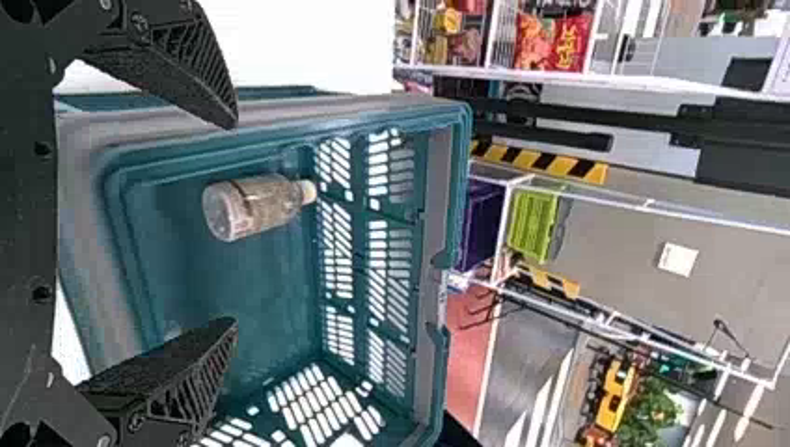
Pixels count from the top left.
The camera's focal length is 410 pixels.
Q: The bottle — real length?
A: 13.7 centimeters
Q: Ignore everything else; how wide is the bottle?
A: 6.1 centimeters
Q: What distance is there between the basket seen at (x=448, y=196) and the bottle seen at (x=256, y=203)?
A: 21.0 centimeters
